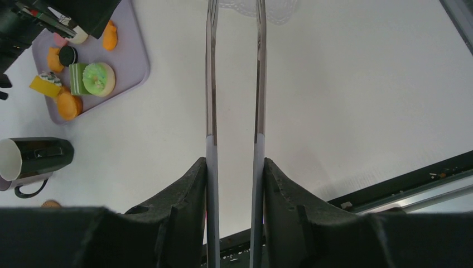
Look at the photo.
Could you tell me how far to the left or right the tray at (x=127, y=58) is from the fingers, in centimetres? 21.9 cm left.
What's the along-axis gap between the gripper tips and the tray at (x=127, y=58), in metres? 0.336 m.
